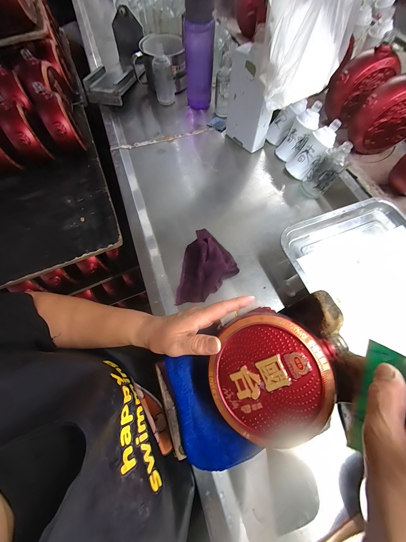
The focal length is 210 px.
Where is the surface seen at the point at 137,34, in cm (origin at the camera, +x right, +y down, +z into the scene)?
(-20.7, -74.3, 64.7)

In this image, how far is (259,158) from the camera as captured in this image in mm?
563

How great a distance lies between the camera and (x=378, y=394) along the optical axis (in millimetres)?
165

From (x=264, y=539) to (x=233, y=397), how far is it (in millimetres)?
206

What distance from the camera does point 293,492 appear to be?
0.27 meters

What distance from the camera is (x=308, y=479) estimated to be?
276mm

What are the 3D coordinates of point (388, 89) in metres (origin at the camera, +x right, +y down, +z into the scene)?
(0.365, -0.356, 0.404)

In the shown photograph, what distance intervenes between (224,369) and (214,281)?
164mm

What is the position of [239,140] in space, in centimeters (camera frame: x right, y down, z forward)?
(9.9, -35.2, 55.7)

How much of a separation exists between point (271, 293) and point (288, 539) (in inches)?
12.67

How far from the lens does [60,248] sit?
48.3cm

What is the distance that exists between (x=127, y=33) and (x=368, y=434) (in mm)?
1048

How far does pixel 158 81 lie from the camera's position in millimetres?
578

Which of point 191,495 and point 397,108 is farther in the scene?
point 397,108

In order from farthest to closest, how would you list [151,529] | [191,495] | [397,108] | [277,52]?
[397,108]
[277,52]
[191,495]
[151,529]

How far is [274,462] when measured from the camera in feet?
0.97

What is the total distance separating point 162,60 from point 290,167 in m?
0.43

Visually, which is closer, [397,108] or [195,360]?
[195,360]

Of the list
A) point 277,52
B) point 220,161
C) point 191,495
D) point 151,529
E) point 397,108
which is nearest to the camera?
point 151,529

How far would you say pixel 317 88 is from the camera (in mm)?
375

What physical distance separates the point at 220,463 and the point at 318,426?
0.13 metres

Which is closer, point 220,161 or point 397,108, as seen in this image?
point 397,108

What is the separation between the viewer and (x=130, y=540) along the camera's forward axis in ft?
0.53
